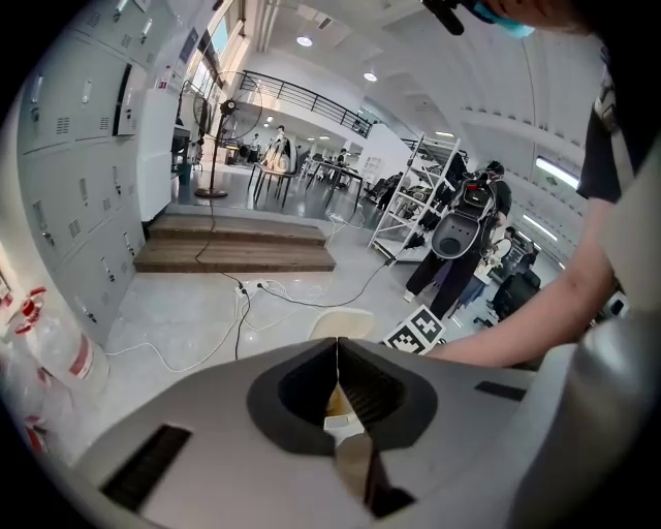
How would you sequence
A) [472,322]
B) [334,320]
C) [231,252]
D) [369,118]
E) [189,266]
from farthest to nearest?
[369,118] → [472,322] → [231,252] → [189,266] → [334,320]

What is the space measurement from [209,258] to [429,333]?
1.390 meters

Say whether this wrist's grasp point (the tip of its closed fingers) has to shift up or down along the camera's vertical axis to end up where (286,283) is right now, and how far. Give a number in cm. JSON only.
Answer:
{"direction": "down", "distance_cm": 13.4}

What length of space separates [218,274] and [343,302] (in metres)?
1.057

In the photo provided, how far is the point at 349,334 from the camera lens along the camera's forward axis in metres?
0.499

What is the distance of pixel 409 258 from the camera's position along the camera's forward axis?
2.335 meters

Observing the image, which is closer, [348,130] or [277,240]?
[277,240]

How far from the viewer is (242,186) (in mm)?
2084

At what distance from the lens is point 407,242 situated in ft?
6.650

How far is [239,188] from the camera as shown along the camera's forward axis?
1.967 metres

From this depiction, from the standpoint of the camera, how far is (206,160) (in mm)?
2994

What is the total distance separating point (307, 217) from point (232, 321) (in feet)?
4.747

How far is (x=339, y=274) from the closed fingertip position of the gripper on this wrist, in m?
1.544

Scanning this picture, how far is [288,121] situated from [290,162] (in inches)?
185.32

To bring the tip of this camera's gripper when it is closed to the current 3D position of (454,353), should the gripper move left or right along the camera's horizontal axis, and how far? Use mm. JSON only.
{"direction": "right", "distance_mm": 199}

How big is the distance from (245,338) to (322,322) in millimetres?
657

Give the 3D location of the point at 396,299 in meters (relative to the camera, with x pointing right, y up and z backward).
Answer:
(0.693, -0.423, -1.646)

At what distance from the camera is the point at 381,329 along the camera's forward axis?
1224 millimetres

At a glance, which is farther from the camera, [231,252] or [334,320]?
[231,252]

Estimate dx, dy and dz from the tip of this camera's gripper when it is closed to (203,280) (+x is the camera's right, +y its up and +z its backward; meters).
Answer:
(-0.973, -0.090, -0.845)

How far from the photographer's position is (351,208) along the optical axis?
3303 millimetres

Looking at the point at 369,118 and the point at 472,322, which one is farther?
the point at 369,118

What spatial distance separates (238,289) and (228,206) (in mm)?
1006

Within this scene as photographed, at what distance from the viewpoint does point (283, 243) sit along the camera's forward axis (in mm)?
1558

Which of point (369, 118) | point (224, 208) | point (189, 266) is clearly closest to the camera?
point (189, 266)

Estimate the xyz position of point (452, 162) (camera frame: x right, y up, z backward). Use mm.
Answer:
(1501, 1249, -1485)

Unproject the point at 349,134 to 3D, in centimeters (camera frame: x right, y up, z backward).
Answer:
(58.9, 481.1, -494.0)
